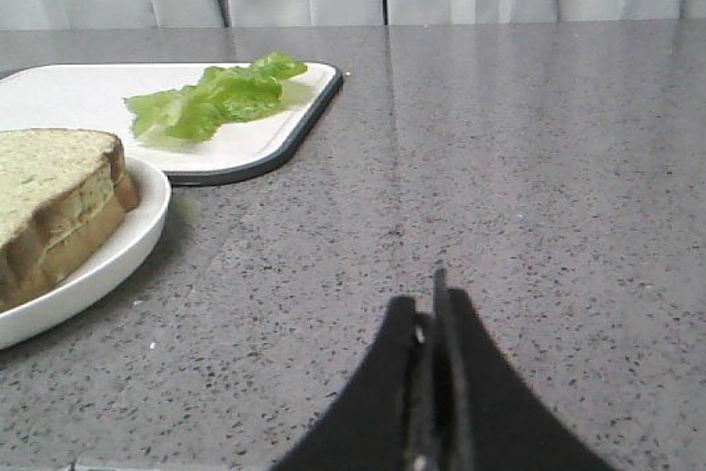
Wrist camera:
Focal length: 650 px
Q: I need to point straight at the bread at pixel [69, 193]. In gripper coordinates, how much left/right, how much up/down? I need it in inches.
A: The gripper should go 6.3in left and 1.7in down.
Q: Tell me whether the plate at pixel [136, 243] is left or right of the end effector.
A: That's left.
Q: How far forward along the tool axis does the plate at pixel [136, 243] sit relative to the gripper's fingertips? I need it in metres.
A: About 0.157m along the axis.
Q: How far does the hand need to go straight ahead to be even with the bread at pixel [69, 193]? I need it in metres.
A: Around 0.172m to go.
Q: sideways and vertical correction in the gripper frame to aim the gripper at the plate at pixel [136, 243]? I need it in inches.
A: Move 5.0in left and 2.4in down.
